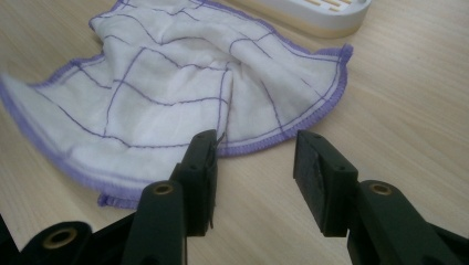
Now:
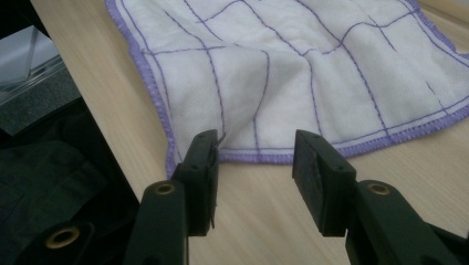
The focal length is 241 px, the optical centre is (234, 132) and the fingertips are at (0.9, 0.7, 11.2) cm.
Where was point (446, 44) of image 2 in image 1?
[302, 51]
